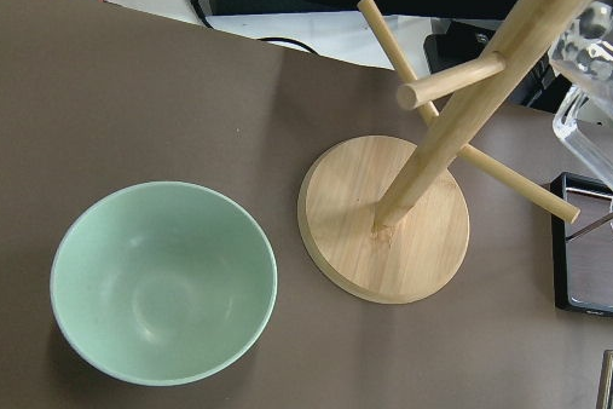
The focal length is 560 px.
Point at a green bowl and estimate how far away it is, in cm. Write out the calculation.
Pixel: (165, 269)
Edge pixels: (163, 182), (163, 385)
Apparent size = 385 − 182 = 203 px
Real size ≈ 13.2 cm
Depth = focal length × real size ÷ apparent size = 560 × 13.2 ÷ 203 = 36.4 cm
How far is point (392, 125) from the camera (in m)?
0.509
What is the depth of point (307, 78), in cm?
49.9
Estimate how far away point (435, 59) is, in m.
0.678
